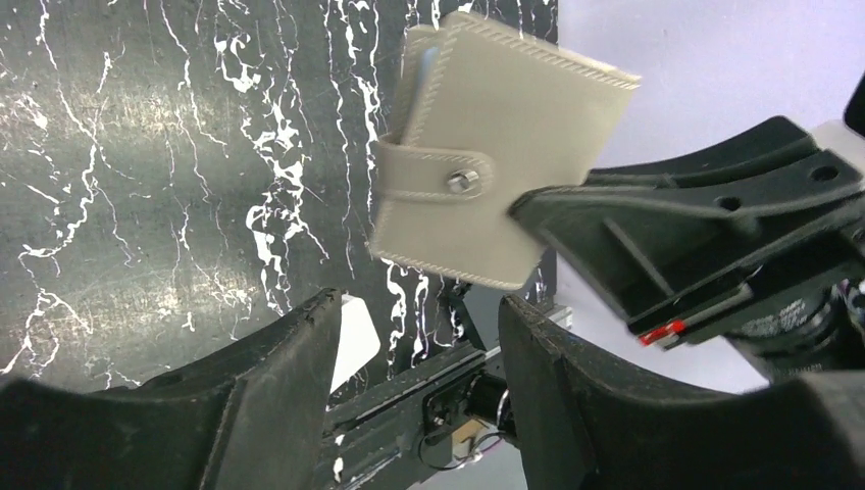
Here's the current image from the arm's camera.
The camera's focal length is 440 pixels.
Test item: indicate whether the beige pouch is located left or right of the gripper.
Right
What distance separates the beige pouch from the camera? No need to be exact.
Approx. 15 centimetres
